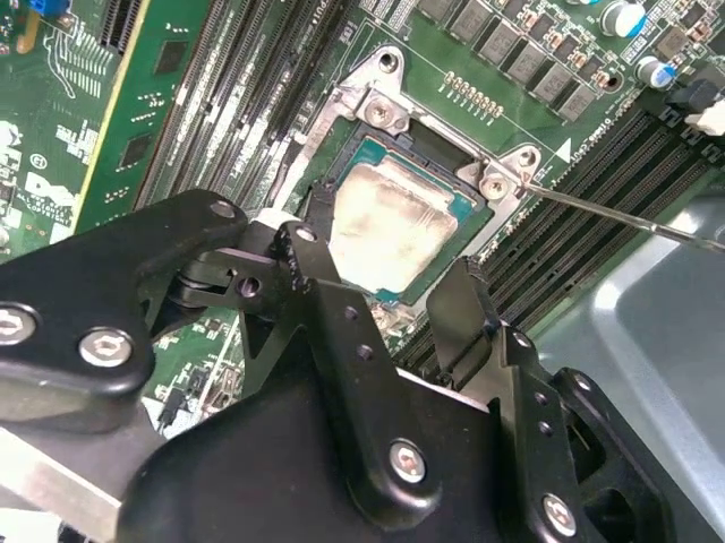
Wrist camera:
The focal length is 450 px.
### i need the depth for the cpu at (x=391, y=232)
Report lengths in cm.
15.7

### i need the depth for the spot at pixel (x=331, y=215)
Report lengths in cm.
13.1

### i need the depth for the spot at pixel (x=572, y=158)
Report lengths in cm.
15.0

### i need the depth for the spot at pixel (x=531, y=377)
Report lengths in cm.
9.9

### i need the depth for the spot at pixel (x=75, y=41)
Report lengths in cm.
12.9

